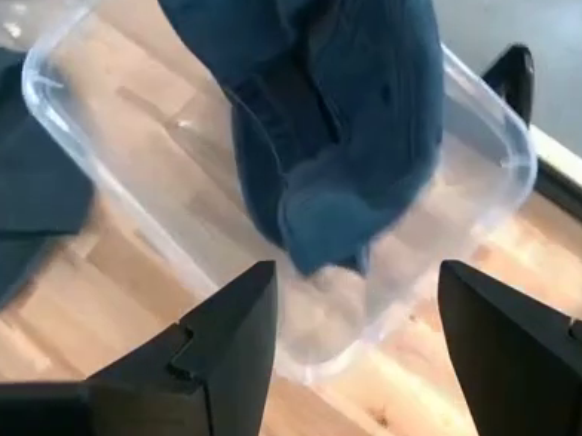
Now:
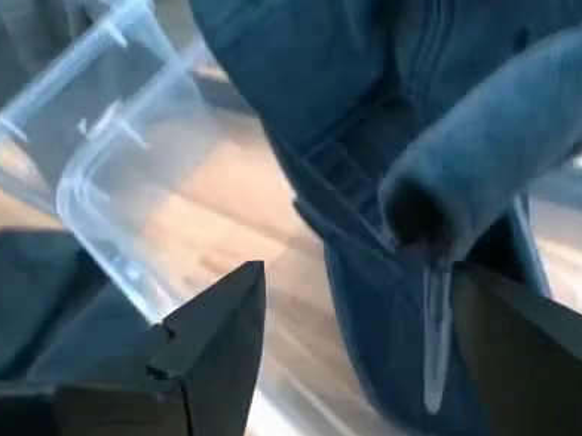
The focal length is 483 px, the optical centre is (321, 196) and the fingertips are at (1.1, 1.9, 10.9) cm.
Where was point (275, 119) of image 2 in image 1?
[209, 61]
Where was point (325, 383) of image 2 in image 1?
[220, 204]
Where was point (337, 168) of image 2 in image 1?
[253, 94]
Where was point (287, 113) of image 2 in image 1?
[220, 58]
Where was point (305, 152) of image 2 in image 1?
[230, 82]
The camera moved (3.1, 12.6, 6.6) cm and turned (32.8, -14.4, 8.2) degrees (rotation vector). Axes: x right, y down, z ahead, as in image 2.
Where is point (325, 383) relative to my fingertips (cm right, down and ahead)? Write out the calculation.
Match in image 1: (220, 204)
Lens distortion: small
Without the rotation = (220, 204) rotated by (-32.8, 14.4, -8.2) degrees = (364, 524)
Shift in y = 524 - 383 = 141 px
Pixels from centre = 524 - 196 = 328 px
Depth = (focal length * move down - pixels from centre * move ahead) / shift = (483 * 12.6 - 328 * 6.6) / 141 = (6085.8 - 2164.8) / 141 = 3921 / 141 = 27.8 cm
Right of the camera = (x - centre x) * depth / focal length = (325 - 321) * 27.8 / 483 = 0.2 cm
Down from the camera = (y - centre y) * depth / focal length = (383 - 196) * 27.8 / 483 = 10.8 cm
From the fingertips = (right, down, depth) - fingertips = (0.2, 10.8, 27.8) - (1.1, 1.9, 10.9) = (-0.9, 8.9, 16.9) cm
Between the fingers? no
